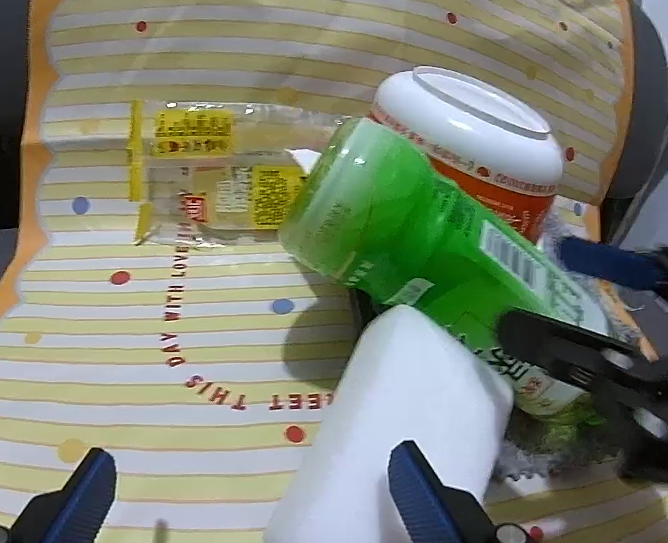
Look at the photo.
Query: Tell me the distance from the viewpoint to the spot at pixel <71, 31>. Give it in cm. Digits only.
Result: 25.1
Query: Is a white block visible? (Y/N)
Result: Y
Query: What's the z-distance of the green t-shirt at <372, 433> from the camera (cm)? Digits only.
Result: not found
